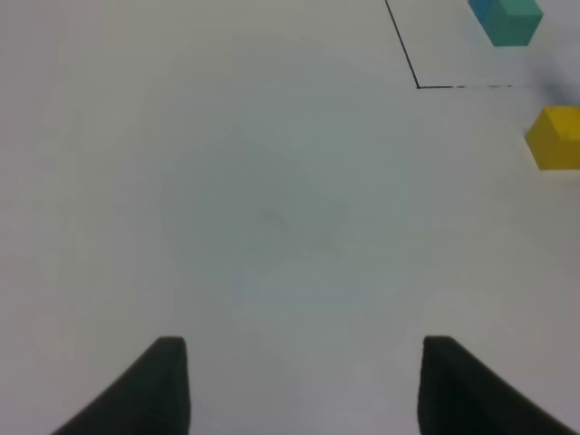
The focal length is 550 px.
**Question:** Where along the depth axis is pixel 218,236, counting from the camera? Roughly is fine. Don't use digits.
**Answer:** sixteen inches

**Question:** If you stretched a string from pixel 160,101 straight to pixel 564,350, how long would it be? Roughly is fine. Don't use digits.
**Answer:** fifteen inches

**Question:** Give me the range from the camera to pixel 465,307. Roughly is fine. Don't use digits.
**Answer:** sixteen inches

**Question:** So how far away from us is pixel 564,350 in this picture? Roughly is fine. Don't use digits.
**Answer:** fifteen inches

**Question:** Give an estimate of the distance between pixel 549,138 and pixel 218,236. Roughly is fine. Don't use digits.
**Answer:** twelve inches

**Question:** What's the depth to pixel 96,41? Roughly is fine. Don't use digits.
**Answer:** twenty-two inches

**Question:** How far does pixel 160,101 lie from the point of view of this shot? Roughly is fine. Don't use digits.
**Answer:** twenty inches

